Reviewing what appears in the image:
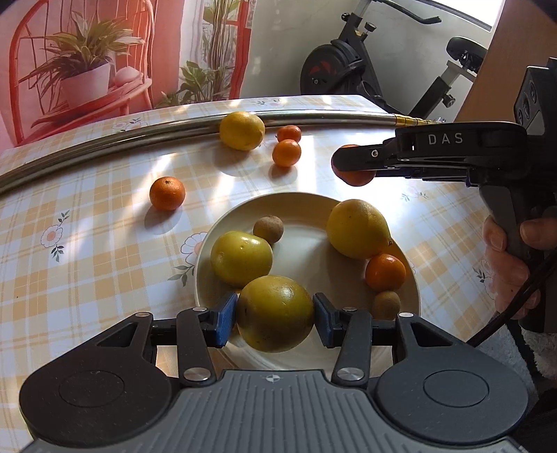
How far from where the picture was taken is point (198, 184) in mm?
292

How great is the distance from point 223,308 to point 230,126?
0.873ft

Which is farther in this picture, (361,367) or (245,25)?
(245,25)

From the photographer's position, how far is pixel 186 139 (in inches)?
13.70

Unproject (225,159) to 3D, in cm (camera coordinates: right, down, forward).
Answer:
(-6.4, -10.2, 33.0)

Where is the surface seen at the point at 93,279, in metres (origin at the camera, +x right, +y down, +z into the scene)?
(-0.163, 0.039, 0.193)

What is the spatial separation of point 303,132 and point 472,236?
329 millimetres

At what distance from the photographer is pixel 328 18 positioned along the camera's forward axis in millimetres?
1145

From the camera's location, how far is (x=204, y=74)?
77.9 cm

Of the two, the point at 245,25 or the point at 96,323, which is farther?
the point at 245,25

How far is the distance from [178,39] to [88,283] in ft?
2.484

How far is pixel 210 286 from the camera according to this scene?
0.638 feet

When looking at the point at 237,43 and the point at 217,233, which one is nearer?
the point at 217,233

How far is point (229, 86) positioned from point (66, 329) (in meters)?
1.042

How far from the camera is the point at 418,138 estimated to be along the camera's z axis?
126 mm

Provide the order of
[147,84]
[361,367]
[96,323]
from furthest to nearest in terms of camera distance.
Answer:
[147,84] → [96,323] → [361,367]

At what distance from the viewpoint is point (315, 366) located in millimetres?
179

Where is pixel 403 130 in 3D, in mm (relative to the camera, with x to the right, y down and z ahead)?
(76, -61, 129)

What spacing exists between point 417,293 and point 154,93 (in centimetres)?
82.9

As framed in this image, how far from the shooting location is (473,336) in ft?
0.704

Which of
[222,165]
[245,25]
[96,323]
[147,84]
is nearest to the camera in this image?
[96,323]

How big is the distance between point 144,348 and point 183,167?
277 millimetres

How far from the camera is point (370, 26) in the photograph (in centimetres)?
83.8
